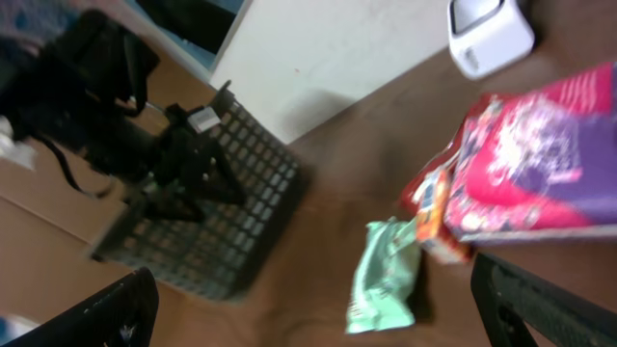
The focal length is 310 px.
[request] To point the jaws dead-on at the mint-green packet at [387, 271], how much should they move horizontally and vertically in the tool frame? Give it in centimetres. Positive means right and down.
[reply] (7.6, 13.7)
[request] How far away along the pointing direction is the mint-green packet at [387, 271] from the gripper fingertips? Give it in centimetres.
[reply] 15.9
